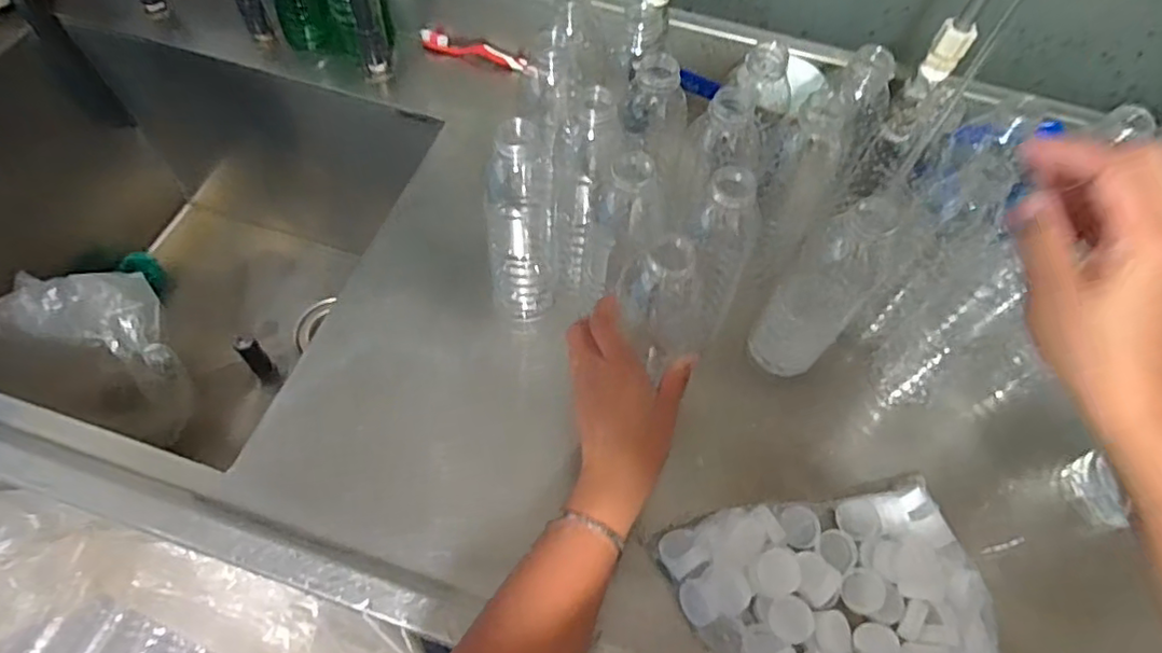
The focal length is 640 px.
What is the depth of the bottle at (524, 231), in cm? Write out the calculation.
Edges: (516, 117), (522, 321)
Physical size ≈ 17.0 cm
Size in the image = sqrt((522 - 516)^2 + (321 - 117)^2) = 204 px
Distance = focal length * physical size / size in the image = 640 * 17.0 / 204 = 53.3 cm
